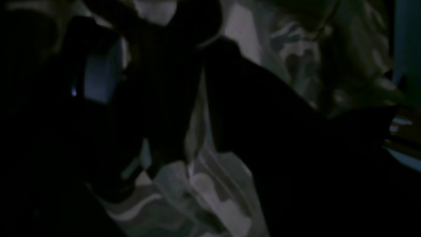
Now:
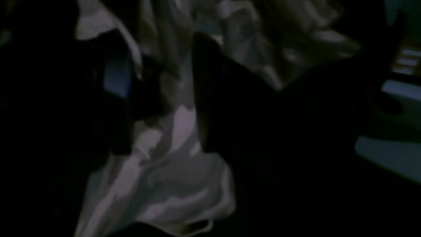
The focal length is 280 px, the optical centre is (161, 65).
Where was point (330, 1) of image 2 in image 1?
[390, 54]
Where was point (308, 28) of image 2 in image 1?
[371, 74]
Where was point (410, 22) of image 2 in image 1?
[411, 87]
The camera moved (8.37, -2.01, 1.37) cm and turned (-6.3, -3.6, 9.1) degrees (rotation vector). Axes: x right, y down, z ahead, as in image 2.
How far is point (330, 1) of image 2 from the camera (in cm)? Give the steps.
Same point in image 1: (390, 54)
Lens distortion: small
Without the rotation = (390, 54) rotated by (6.3, 3.6, -9.1) degrees = (418, -19)
Shift in x = 418 - 330 = 88 px
Pixels from centre = 418 - 161 = 257 px
Depth = (focal length · move right - pixels from centre · move ahead) / shift = (280 · 8.37 - 257 · 1.37) / 88 = (2343.6 - 352.09) / 88 = 1991.51 / 88 = 22.6 cm
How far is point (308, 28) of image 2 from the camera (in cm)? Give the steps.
Same point in image 1: (371, 74)
Lens distortion: small
Without the rotation = (371, 74) rotated by (6.3, 3.6, -9.1) degrees = (398, 6)
Shift in x = 398 - 308 = 90 px
Pixels from centre = 398 - 161 = 237 px
Depth = (focal length · move right - pixels from centre · move ahead) / shift = (280 · 8.37 - 237 · 1.37) / 90 = (2343.6 - 324.69) / 90 = 2018.91 / 90 = 22.4 cm
